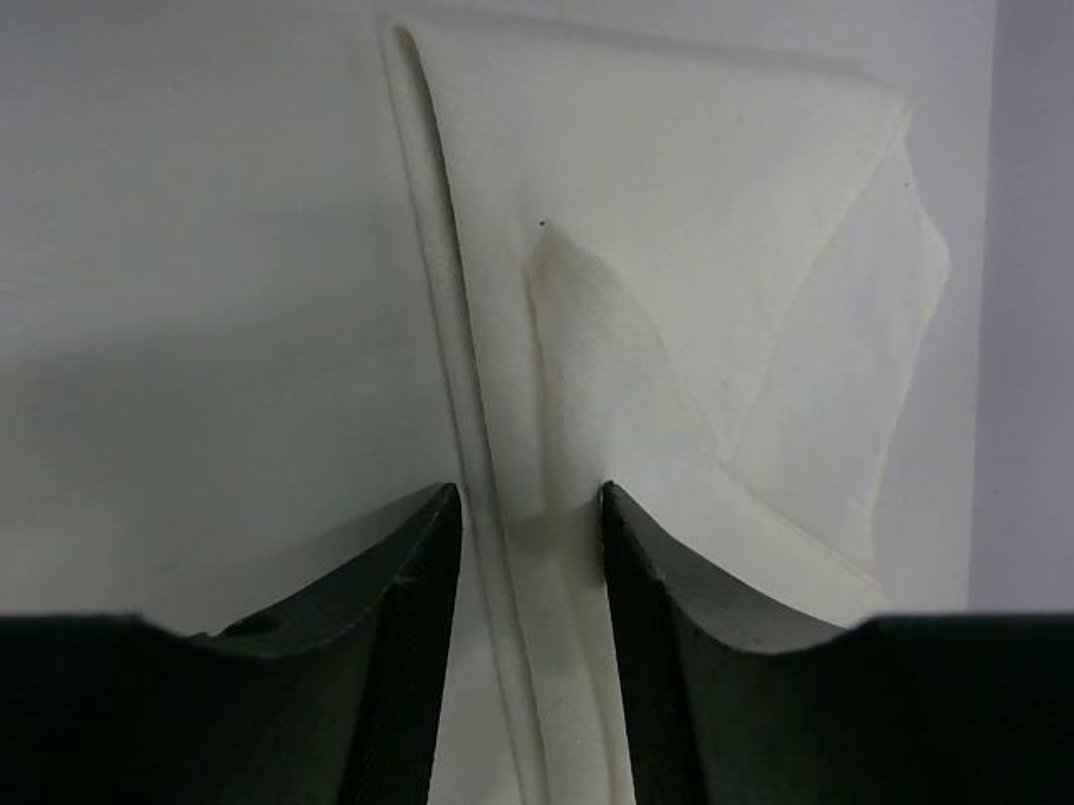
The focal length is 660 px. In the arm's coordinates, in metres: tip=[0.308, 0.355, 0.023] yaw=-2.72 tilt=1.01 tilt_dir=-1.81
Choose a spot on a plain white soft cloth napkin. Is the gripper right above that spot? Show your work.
Plain white soft cloth napkin: at (688, 264)
Going straight down, the gripper lands at: (505, 490)
Offset right in the image ≈ 0.071 m
Offset up in the image ≈ 0.056 m
Image right, in the arm's axes = (cos(yaw), sin(yaw)) = (cos(-2.72), sin(-2.72)) = (-0.912, -0.409)
Image up, in the arm's axes = (-sin(yaw), cos(yaw)) = (0.409, -0.912)
Move = offset right · image right + offset up · image up = 0.071 · (-0.912, -0.409) + 0.056 · (0.409, -0.912) = (-0.042, -0.080) m
Goal = tip + move = (0.308, 0.355) + (-0.042, -0.080) = (0.266, 0.275) m
Length of the move = √((-0.042)² + (-0.080)²) = 0.090 m
Lined up (within 0.02 m)? 0.090 ≥ 0.02, so no
